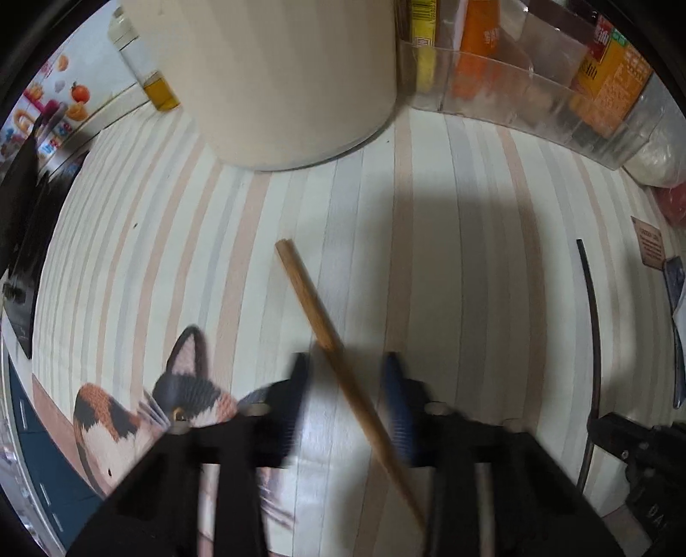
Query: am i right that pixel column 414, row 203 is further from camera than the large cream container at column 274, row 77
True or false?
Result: True
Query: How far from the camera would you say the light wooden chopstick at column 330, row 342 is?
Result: Somewhere near 0.149 m.
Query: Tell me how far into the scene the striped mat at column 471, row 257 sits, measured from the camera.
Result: Approximately 0.152 m.
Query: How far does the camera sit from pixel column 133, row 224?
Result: The camera is 0.193 m from pixel column 133, row 224.
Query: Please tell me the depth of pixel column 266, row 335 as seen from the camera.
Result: Roughly 0.156 m from the viewpoint.
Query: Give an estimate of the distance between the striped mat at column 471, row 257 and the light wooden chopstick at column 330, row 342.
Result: Approximately 0.103 m.
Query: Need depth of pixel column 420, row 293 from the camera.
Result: That's 0.151 m.
